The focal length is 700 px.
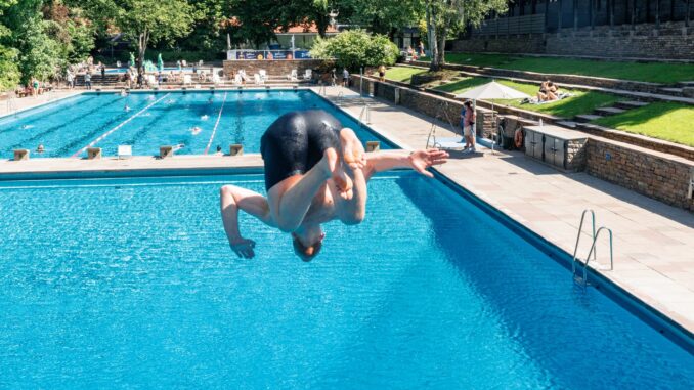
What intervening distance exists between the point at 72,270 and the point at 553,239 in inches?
351

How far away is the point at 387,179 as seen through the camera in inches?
805

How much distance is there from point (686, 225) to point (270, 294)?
806 centimetres

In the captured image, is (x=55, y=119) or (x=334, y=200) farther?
(x=55, y=119)

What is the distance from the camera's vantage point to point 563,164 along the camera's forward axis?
61.7 ft

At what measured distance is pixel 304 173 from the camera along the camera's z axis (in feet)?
14.8

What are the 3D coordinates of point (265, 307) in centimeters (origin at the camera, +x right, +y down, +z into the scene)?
(-131, 182, 1137)

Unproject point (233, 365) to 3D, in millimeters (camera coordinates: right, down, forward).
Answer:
(-1521, 2299, 9477)

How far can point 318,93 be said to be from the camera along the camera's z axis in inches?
1747

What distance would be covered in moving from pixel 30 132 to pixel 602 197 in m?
24.6

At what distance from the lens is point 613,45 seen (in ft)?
108

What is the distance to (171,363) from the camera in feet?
31.3

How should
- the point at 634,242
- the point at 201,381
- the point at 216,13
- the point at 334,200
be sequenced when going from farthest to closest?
the point at 216,13 → the point at 634,242 → the point at 201,381 → the point at 334,200

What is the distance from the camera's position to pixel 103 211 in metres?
17.2

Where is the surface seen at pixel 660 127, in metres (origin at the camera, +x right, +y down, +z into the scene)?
(8.03, -1.73, 18.05)

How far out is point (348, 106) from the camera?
36.9 metres

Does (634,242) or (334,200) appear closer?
(334,200)

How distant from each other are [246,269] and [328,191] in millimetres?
8951

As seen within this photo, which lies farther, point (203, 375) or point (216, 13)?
point (216, 13)

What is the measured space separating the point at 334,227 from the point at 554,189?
5388mm

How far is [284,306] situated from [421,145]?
13.2 m

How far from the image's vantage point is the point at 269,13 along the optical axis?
221 ft

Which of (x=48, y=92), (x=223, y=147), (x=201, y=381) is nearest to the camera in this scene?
(x=201, y=381)
